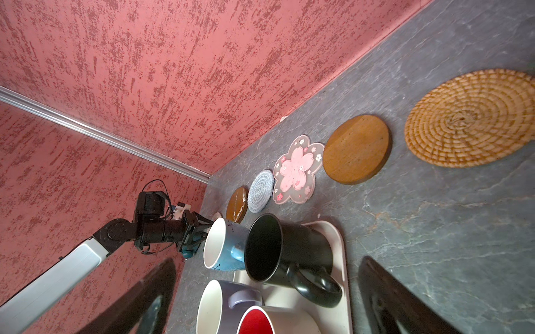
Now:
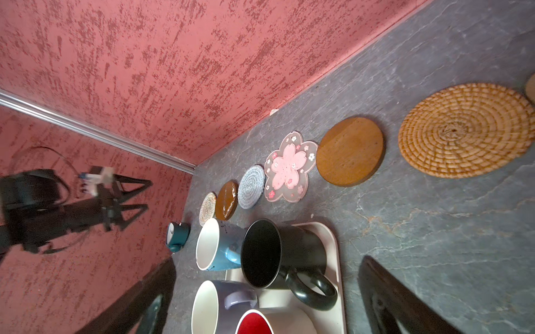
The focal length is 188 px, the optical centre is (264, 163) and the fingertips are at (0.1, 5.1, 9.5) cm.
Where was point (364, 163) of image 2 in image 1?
[370, 158]
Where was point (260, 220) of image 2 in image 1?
[264, 215]
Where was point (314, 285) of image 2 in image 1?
[318, 283]
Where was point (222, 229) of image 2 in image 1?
[229, 227]
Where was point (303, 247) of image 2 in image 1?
[308, 245]
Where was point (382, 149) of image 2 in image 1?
[388, 143]
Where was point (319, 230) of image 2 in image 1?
[325, 229]
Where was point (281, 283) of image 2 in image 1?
[283, 278]
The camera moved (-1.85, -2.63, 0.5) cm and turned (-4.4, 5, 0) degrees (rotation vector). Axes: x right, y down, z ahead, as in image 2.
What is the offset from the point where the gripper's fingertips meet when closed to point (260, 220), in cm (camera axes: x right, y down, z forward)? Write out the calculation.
In image 1: (264, 215)
Lens distortion: small
With the camera's turn undone = (264, 215) rotated by (4.4, -5, 0) degrees = (248, 200)
Disparity in y = 200 - 220 = -20 px
Pixels from centre = 200 - 163 = 37 px
Depth = (focal length · move down - pixels from centre · move ahead) / disparity = (188 · (-2.63) - 37 · 0.5) / (-20) = (-494.44 - 18.5) / (-20) = -512.94 / (-20) = 25.6 cm
Right of the camera ≈ -0.5 cm
Down from the camera ≈ 7.2 cm
Offset = (right, down, depth) - fingertips = (-0.5, 7.2, 25.6) - (0.1, 5.1, 9.5) = (-0.6, 2.1, 16.1) cm
Between the fingers? no
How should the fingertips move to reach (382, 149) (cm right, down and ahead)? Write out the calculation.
In image 1: (388, 143)
Lens distortion: small
With the camera's turn undone = (388, 143) rotated by (4.4, -5, 0) degrees = (367, 130)
Disparity in y = 130 - 149 = -19 px
Pixels from centre = 130 - 163 = -33 px
Depth = (focal length · move down - pixels from centre · move ahead) / disparity = (188 · (-2.63) - (-33) · 0.5) / (-19) = (-494.44 - (-16.5)) / (-19) = -477.94 / (-19) = 25.2 cm
Right of the camera = (x - centre x) · depth / focal length = (382 - 264) · 25.2 / 188 = 15.8 cm
Down from the camera = (y - centre y) · depth / focal length = (149 - 163) · 25.2 / 188 = -1.9 cm
Offset = (right, down, depth) - fingertips = (15.8, -1.9, 25.2) - (0.1, 5.1, 9.5) = (15.7, -7.0, 15.7) cm
Between the fingers? no
